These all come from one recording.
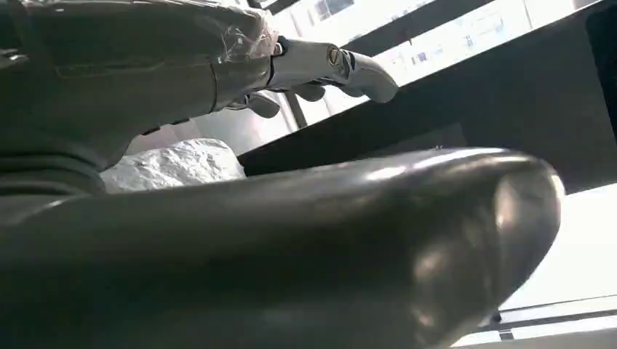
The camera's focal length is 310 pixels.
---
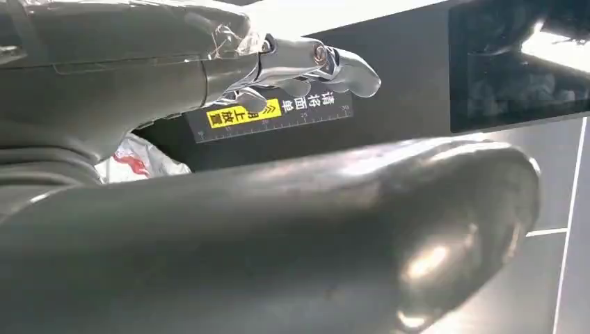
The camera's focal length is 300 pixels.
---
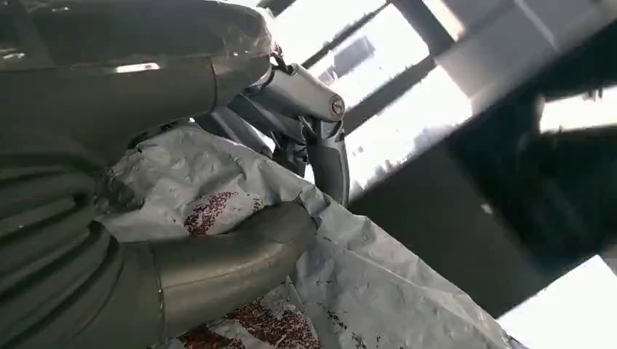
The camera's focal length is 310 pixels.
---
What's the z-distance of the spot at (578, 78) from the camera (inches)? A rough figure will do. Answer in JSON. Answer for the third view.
{"result_in": 9}

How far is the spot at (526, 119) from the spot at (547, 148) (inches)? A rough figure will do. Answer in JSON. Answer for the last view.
{"result_in": 1}

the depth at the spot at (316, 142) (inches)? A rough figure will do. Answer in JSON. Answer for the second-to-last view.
{"result_in": 15}

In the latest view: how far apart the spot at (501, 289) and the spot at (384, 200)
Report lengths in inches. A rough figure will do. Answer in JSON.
{"result_in": 4}

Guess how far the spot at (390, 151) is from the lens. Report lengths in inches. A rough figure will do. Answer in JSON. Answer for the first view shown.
{"result_in": 13}

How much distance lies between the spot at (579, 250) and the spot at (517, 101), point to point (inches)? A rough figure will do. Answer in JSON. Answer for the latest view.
{"result_in": 5}

